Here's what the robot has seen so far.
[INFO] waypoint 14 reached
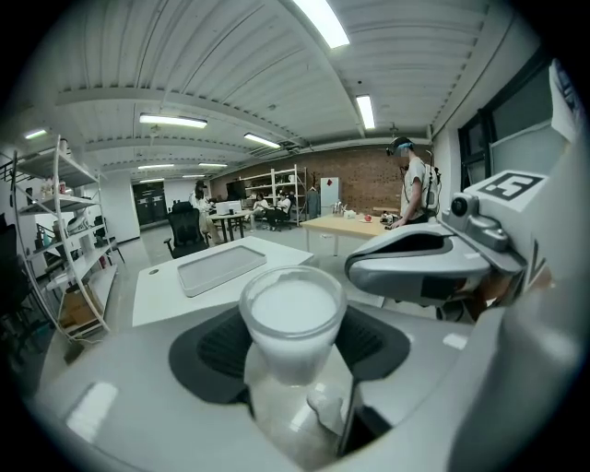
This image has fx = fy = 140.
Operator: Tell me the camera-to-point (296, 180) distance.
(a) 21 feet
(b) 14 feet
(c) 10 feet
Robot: (c)
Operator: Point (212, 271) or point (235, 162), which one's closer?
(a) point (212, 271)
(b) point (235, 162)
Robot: (a)
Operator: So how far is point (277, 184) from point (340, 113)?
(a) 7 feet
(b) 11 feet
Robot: (a)
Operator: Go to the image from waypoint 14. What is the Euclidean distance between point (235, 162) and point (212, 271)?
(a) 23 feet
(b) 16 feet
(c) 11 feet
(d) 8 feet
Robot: (b)
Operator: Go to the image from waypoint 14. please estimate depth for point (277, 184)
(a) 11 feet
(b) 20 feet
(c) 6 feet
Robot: (a)
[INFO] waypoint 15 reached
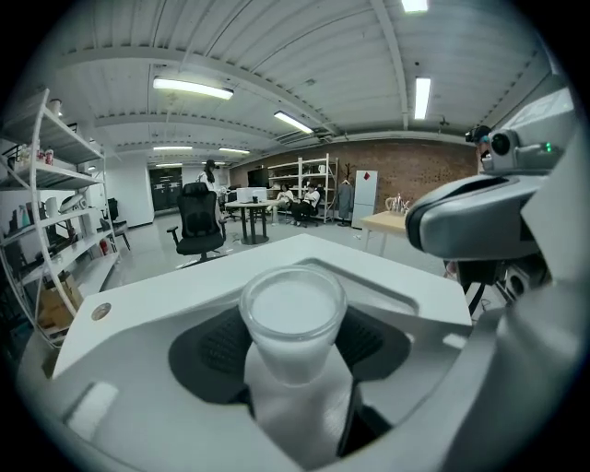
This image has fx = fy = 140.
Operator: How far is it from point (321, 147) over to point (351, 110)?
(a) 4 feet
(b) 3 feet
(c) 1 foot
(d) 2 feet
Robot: (a)
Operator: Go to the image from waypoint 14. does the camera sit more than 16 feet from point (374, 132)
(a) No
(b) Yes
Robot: (a)
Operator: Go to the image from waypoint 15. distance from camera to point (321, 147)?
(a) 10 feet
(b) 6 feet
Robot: (a)
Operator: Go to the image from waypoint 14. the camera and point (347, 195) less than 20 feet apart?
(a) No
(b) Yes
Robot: (b)
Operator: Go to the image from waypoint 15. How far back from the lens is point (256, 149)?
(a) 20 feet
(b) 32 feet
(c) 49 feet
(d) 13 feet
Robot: (d)
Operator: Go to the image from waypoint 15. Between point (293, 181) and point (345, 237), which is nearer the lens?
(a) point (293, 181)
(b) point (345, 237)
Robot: (b)
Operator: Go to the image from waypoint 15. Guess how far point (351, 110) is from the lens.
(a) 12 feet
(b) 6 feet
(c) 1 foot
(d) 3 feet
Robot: (b)
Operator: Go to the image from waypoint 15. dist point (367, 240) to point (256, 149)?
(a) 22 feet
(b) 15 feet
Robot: (b)
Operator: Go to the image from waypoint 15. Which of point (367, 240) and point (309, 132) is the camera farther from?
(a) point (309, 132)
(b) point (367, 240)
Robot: (a)
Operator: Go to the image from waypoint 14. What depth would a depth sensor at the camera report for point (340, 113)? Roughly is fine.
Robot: 6 feet.
